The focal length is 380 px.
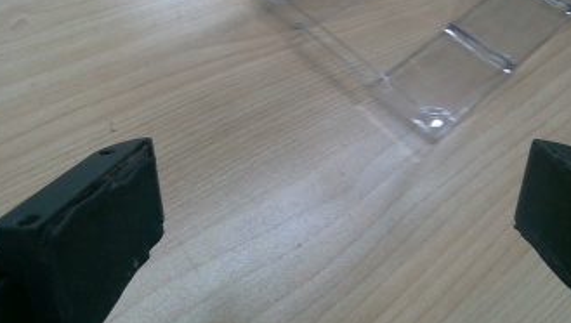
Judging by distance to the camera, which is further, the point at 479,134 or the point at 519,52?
the point at 519,52

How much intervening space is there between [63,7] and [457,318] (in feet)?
0.842

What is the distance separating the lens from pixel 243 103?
0.635 ft

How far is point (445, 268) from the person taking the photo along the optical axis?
0.511 feet

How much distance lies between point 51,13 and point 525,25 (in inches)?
11.20

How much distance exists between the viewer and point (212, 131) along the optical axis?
7.30 inches

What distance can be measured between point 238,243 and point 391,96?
4.33 inches

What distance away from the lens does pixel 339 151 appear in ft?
0.595

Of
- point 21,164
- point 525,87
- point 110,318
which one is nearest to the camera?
point 110,318

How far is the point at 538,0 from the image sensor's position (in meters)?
0.241

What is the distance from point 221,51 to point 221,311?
0.134 m

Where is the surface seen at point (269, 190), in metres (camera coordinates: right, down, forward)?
(-0.007, 0.013, 0.171)

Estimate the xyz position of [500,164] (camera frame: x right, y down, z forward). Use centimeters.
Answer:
(10.8, 0.1, 18.0)

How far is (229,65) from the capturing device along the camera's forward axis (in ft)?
0.673

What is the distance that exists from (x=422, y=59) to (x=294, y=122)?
0.087 m

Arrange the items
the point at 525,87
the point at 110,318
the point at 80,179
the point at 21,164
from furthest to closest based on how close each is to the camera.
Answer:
the point at 525,87
the point at 21,164
the point at 110,318
the point at 80,179

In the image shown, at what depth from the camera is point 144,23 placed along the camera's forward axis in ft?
0.715

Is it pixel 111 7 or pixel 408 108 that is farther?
pixel 111 7

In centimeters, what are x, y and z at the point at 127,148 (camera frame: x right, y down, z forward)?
(-3.5, -0.3, 8.8)

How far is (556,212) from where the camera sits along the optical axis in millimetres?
79

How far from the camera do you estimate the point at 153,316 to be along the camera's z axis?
5.76 inches

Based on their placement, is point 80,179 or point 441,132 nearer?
point 80,179

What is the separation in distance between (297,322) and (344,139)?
8.6cm
